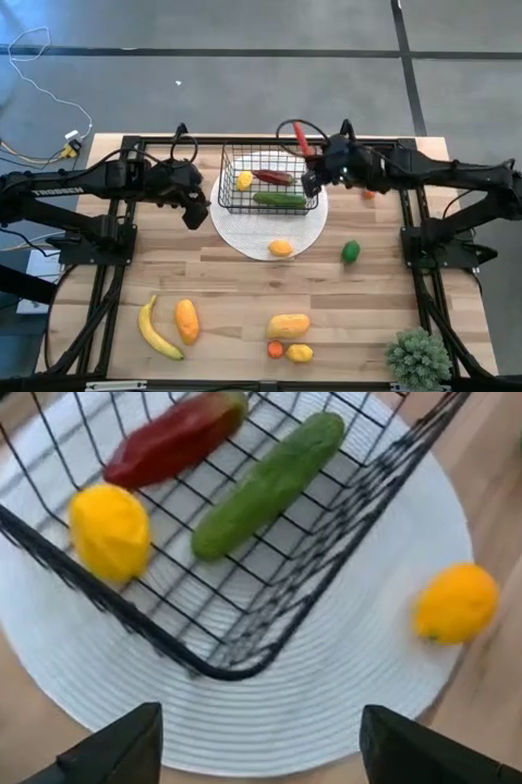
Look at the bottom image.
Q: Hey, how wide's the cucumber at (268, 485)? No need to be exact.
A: 0.04 meters
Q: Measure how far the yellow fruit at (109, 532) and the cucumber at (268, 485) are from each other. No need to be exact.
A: 0.12 meters
